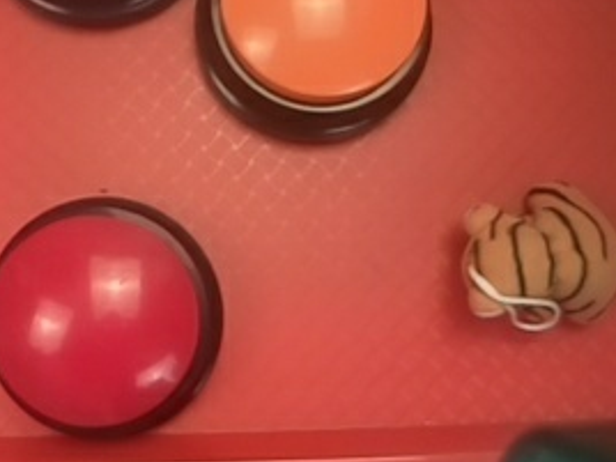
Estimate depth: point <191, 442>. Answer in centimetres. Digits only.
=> 26.9
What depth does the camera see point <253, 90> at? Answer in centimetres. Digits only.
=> 26.7
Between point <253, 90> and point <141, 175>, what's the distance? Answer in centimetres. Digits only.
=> 5.4
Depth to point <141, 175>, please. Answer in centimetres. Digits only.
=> 28.3
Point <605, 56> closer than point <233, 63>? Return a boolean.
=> false
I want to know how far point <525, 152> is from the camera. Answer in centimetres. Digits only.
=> 30.8
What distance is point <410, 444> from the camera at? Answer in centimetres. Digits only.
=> 27.7
